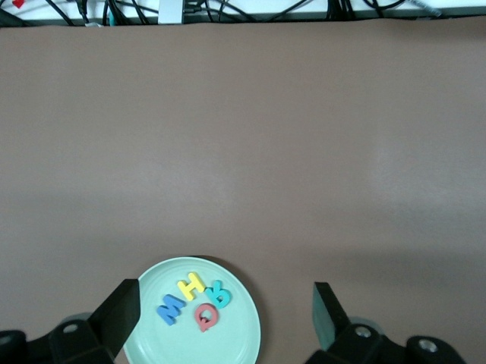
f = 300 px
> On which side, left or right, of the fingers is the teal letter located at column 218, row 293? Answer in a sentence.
Relative to the end effector, the teal letter located at column 218, row 293 falls on the left.
